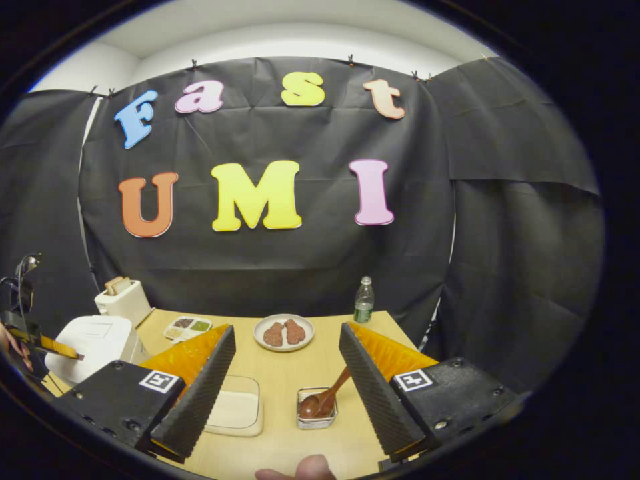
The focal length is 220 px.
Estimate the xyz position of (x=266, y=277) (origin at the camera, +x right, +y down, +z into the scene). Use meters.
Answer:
(-0.213, 0.170, 0.834)

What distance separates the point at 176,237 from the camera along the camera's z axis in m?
0.751

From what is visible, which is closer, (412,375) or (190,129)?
(412,375)

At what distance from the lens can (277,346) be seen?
0.578 metres

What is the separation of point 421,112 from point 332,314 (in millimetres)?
1259

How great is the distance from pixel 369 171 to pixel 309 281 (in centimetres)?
58.8

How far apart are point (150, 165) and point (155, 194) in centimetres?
16.1

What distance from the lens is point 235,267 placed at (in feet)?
2.661

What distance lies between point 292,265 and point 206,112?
0.880 metres

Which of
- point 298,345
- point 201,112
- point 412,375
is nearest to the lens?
point 412,375

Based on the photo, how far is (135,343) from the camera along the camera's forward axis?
30.9 cm

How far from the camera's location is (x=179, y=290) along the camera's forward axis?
2.514 feet

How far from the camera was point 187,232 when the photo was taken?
0.763 meters

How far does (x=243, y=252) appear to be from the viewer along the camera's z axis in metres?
0.817

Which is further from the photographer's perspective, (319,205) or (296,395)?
(319,205)

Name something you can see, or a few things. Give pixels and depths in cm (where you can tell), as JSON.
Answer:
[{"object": "plastic bottle", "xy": [364, 300], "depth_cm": 63.9}, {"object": "small wire chopstick holder", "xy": [317, 417]}]

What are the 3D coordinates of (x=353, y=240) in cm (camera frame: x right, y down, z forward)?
(13.7, 0.1, 88.2)

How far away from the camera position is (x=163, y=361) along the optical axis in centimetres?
6.9
